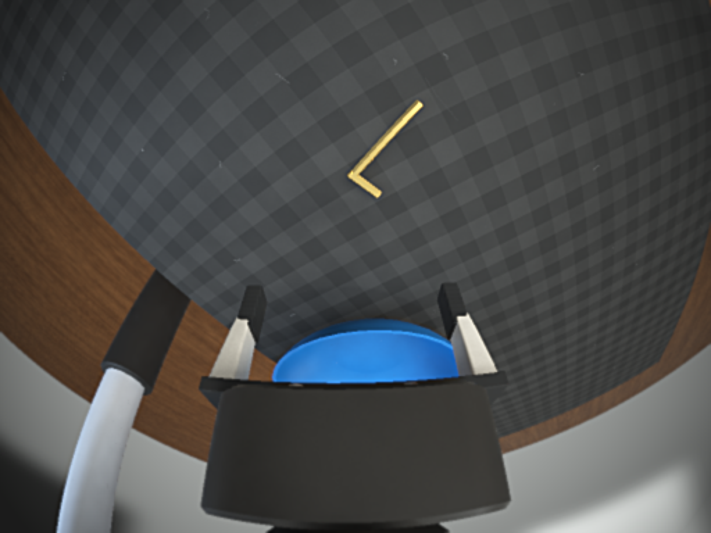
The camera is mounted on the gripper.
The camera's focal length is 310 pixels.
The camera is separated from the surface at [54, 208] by 93.2 centimetres.
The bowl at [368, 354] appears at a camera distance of 29.5 centimetres.
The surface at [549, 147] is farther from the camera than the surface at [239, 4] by 5.1 centimetres.
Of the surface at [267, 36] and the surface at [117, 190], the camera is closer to the surface at [267, 36].
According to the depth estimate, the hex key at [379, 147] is 16.5 centimetres from the camera.
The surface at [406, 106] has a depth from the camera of 15.3 centimetres.
